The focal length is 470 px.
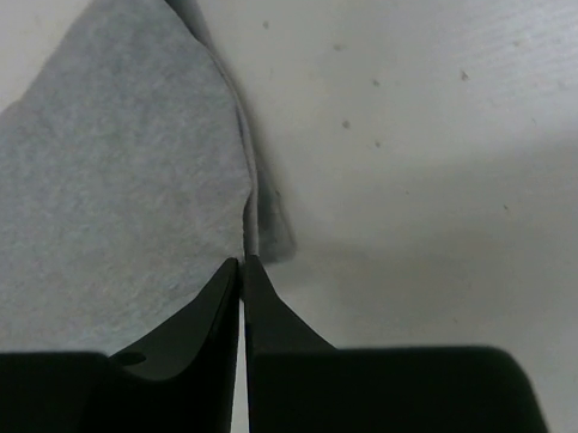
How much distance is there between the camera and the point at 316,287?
0.686ft

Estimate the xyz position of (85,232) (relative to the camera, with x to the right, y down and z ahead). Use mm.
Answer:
(-123, 10, 277)

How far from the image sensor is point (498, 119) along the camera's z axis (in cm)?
16.1

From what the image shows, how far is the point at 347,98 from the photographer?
185 mm

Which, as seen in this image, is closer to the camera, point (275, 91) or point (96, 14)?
point (275, 91)

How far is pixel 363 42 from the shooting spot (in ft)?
0.584

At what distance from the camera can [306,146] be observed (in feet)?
0.649

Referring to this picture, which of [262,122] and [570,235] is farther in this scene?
[262,122]

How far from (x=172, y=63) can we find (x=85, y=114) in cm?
7.2

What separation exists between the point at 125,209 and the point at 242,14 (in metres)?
0.122

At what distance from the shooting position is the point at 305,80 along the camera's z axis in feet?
0.631

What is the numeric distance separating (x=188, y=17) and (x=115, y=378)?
0.694ft

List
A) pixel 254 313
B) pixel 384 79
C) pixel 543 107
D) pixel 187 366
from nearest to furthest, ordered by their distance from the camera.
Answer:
pixel 187 366 → pixel 254 313 → pixel 543 107 → pixel 384 79

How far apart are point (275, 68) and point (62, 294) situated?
0.213 m

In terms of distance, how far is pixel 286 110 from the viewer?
0.654 feet

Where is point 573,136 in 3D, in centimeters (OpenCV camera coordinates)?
(8.9, -2.5, 15.2)

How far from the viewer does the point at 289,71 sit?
195 millimetres

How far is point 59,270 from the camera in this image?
300 millimetres

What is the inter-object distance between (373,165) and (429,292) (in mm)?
53

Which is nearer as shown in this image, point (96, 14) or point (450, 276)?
point (450, 276)

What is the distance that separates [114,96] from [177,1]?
0.199 ft

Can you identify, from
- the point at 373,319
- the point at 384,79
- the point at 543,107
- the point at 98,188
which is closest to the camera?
the point at 543,107

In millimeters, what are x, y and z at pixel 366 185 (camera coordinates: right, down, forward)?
(30, -12, 188)
